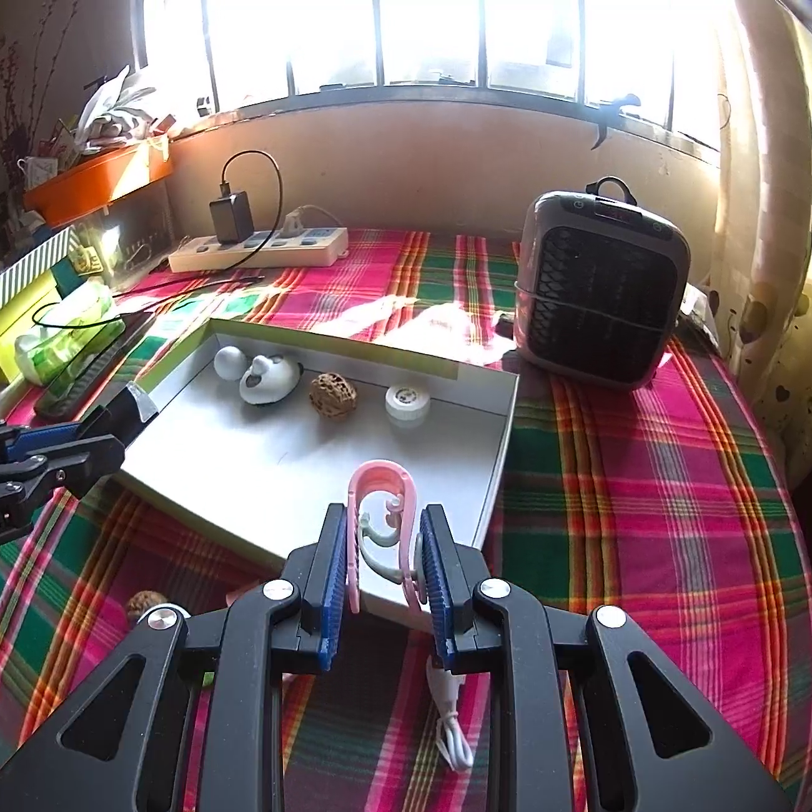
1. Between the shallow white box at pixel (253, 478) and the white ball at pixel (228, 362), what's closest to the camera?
the shallow white box
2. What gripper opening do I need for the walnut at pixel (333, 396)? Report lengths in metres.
0.030 m
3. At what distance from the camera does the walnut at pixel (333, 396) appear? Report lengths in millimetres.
225 mm
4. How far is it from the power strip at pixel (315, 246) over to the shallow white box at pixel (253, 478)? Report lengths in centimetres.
30.1 cm
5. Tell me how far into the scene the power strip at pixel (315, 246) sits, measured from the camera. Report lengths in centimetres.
40.7 cm
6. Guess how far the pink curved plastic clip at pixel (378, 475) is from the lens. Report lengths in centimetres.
12.4 cm
